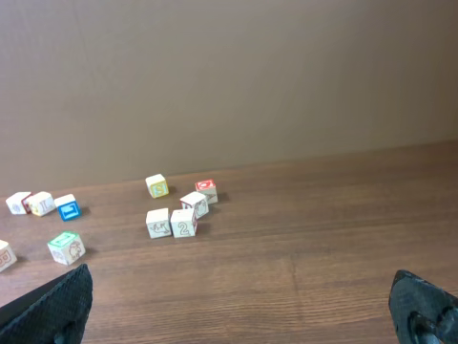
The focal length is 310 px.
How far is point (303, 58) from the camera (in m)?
0.57
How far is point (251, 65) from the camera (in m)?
0.57
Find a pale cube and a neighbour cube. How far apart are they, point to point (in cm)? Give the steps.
Pale cube: at (158, 216), depth ~ 44.4 cm
Neighbour cube: at (67, 247), depth ~ 40.7 cm
Gap across the image ~ 11.8 cm
Depth gap = 44.4 - 40.7 = 3.7 cm
Distance = sqrt(gap across the image**2 + depth gap**2) = sqrt(11.8**2 + 3.7**2) = 12.4 cm
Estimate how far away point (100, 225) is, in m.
0.50
